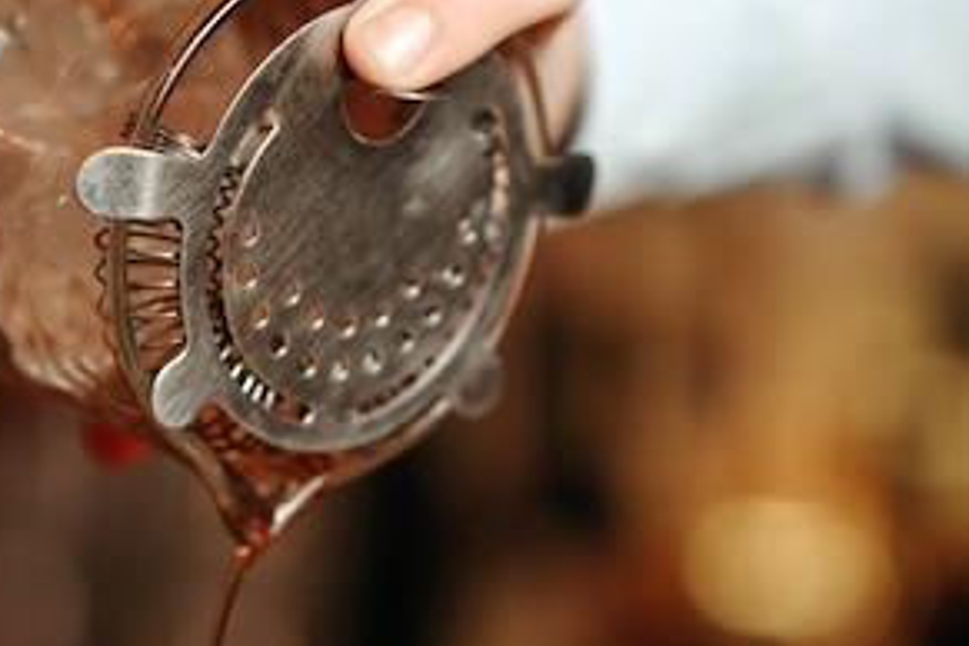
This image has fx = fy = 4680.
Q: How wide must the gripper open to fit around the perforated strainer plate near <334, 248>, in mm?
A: 80 mm or so.
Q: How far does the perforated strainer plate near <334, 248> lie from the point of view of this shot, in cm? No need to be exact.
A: 76 cm from the camera.
